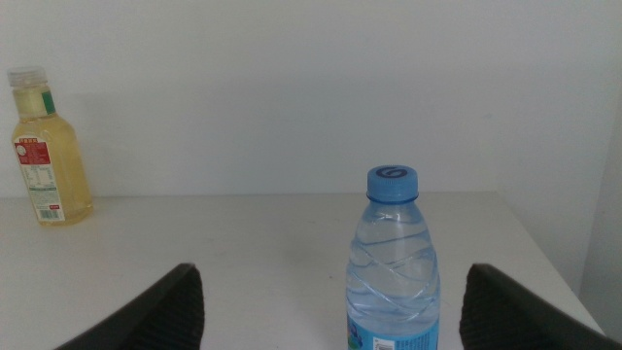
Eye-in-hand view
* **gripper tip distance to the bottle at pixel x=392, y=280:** 16.8 centimeters
